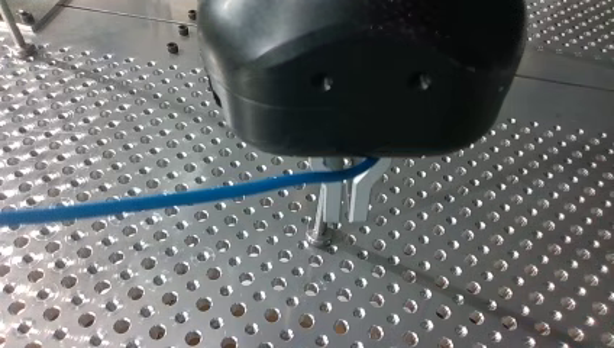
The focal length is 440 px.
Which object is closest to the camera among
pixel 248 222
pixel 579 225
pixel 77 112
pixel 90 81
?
pixel 248 222

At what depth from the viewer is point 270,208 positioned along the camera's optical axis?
0.997ft

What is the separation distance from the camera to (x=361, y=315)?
0.260m

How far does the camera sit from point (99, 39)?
0.409 metres

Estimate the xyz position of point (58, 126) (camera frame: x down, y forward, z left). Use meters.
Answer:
(-0.043, 0.335, 0.191)

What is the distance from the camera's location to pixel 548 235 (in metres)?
0.309

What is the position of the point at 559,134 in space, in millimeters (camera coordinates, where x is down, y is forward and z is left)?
(-43, 379, -213)

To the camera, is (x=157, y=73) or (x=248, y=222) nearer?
(x=248, y=222)

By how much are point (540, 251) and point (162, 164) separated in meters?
0.271

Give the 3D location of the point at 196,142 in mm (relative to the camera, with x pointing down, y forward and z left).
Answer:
(-31, 337, 87)

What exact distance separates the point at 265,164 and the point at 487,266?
6.64 inches

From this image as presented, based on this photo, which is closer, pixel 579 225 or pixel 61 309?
pixel 61 309

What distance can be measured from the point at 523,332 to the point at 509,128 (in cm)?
18.4

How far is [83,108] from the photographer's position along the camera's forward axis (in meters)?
0.350

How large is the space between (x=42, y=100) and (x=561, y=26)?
528 millimetres

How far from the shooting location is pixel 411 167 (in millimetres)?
339

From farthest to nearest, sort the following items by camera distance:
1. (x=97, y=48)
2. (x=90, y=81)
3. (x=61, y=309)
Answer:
(x=97, y=48)
(x=90, y=81)
(x=61, y=309)

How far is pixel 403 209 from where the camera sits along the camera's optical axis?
1.025 ft

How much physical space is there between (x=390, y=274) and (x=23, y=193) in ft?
0.810

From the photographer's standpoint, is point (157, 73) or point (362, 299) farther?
point (157, 73)

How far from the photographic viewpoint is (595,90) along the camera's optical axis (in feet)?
1.399

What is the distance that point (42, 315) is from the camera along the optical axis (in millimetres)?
244
